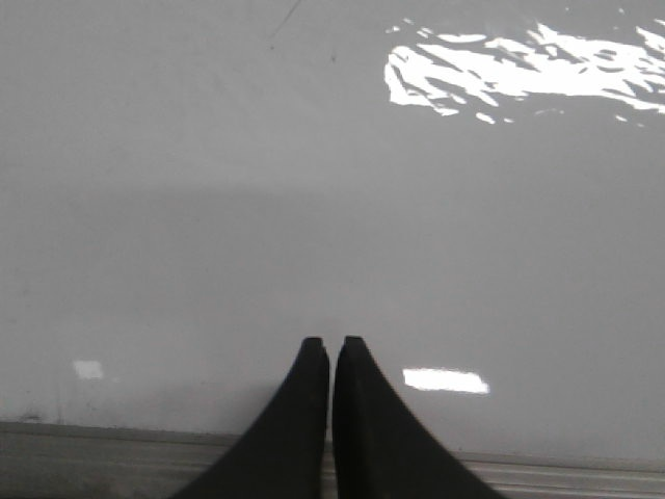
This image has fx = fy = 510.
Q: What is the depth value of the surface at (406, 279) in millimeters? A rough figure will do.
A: 156 mm
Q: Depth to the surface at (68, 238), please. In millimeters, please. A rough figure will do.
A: 160 mm
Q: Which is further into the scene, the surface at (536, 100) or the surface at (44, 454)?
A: the surface at (536, 100)
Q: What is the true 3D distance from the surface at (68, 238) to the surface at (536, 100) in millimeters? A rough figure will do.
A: 154 mm
